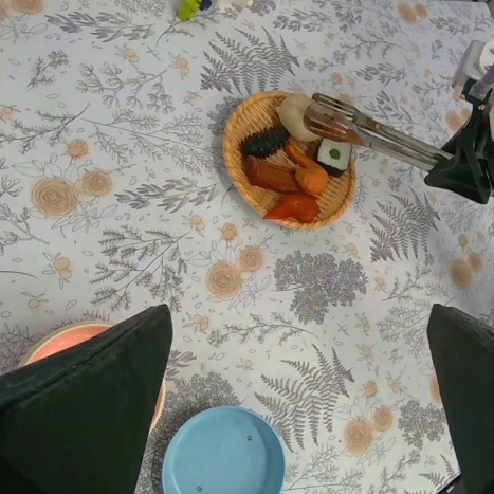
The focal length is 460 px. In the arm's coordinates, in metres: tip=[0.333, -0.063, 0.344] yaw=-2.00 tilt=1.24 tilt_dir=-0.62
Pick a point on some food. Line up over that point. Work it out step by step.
Food: at (272, 177)
Spot straight below the gripper: (134, 377)
Error right in the picture: about 0.119 m
Error up in the picture: about 0.225 m
Picture right, in the arm's axes = (cos(yaw), sin(yaw)) = (cos(-2.00), sin(-2.00)) = (-0.416, -0.909)
Picture up, in the arm's axes = (-sin(yaw), cos(yaw)) = (0.909, -0.416)
Move = error right * picture right + error up * picture up = 0.119 * (-0.416, -0.909) + 0.225 * (0.909, -0.416) = (0.155, -0.202) m
New position = tip + move = (0.333, -0.063) + (0.155, -0.202) = (0.488, -0.265) m
Distance to move = sqrt(0.155^2 + (-0.202)^2) = 0.255 m
Lined up before the move (within 0.02 m)? 0.255 >= 0.02, so no
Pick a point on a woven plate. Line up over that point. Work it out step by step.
Woven plate: at (253, 116)
Spot straight below the gripper: (134, 377)
Error right in the picture: about 0.095 m
Error up in the picture: about 0.303 m
Picture right, in the arm's axes = (cos(yaw), sin(yaw)) = (cos(-2.00), sin(-2.00)) = (-0.416, -0.909)
Picture up, in the arm's axes = (-sin(yaw), cos(yaw)) = (0.909, -0.416)
Move = error right * picture right + error up * picture up = 0.095 * (-0.416, -0.909) + 0.303 * (0.909, -0.416) = (0.236, -0.212) m
New position = tip + move = (0.333, -0.063) + (0.236, -0.212) = (0.569, -0.275) m
Distance to move = sqrt(0.236^2 + (-0.212)^2) = 0.317 m
Lined up before the move (within 0.02 m)? 0.317 >= 0.02, so no
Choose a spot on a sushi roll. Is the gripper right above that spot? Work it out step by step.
Sushi roll: at (262, 143)
Spot straight below the gripper: (134, 377)
Error right in the picture: about 0.103 m
Error up in the picture: about 0.262 m
Picture right, in the arm's axes = (cos(yaw), sin(yaw)) = (cos(-2.00), sin(-2.00)) = (-0.416, -0.909)
Picture up, in the arm's axes = (-sin(yaw), cos(yaw)) = (0.909, -0.416)
Move = error right * picture right + error up * picture up = 0.103 * (-0.416, -0.909) + 0.262 * (0.909, -0.416) = (0.195, -0.203) m
New position = tip + move = (0.333, -0.063) + (0.195, -0.203) = (0.528, -0.266) m
Distance to move = sqrt(0.195^2 + (-0.203)^2) = 0.281 m
Lined up (within 0.02 m)? 0.281 >= 0.02, so no
